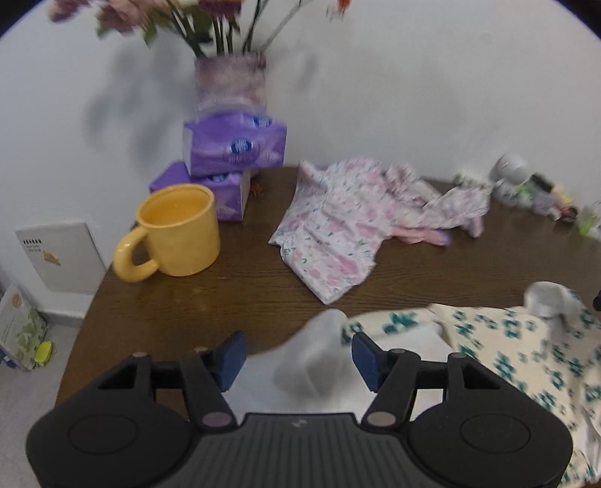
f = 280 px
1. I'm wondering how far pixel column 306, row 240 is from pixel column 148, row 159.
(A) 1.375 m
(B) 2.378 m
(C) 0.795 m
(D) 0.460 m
(D) 0.460 m
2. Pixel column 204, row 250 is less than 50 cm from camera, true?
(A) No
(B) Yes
(B) Yes
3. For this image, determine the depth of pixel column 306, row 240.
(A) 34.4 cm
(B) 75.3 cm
(A) 34.4 cm
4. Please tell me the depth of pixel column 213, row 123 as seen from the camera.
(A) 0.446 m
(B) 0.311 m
(B) 0.311 m
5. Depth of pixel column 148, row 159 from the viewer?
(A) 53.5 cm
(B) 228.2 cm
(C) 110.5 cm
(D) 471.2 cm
(A) 53.5 cm
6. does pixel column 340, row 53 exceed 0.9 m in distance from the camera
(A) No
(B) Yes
(A) No
